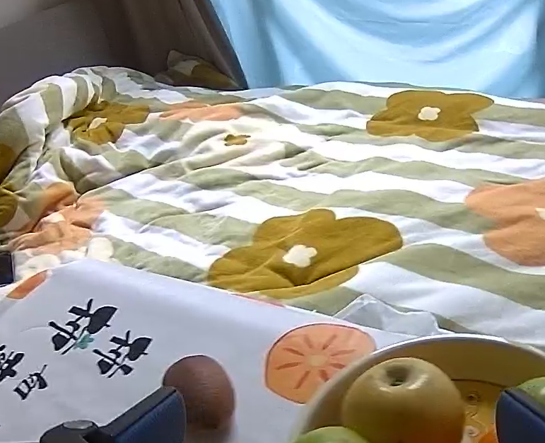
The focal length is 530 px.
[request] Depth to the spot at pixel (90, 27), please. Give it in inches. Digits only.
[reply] 68.0
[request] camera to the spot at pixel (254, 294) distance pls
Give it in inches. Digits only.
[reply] 29.9
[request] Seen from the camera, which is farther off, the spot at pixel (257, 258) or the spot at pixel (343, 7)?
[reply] spot at pixel (343, 7)
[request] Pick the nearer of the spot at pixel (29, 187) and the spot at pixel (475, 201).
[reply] spot at pixel (475, 201)
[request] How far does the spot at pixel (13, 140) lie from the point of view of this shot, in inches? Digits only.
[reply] 43.9
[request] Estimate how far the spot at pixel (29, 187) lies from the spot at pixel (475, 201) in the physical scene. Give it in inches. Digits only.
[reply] 37.1
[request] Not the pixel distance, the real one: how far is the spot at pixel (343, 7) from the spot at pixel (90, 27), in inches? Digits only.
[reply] 34.9
